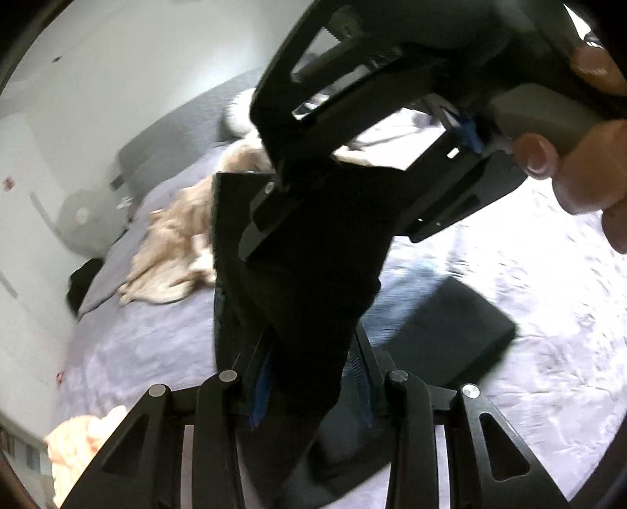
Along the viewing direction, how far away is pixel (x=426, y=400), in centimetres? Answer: Roughly 6.2 centimetres.
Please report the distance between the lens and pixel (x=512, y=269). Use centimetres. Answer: The depth is 25.8 centimetres.
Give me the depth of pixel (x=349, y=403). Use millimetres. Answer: The camera is 232 millimetres from pixel (x=349, y=403).
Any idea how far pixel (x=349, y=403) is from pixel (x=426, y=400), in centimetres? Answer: I get 20.1 centimetres.
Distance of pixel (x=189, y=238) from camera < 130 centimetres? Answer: Yes
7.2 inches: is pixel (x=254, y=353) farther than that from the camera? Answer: No
